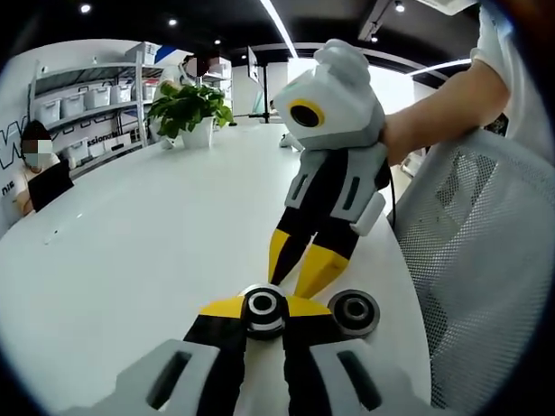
| the shiny round metal wheel seen at (265, 310) observed depth (cm) | 11.4 |
| pixel (222, 118) or pixel (254, 291) farther away | pixel (222, 118) |
| nearer the camera, pixel (299, 70) or pixel (314, 122) | pixel (314, 122) |
| pixel (402, 207) distance from lens (cm) | 24.3 |
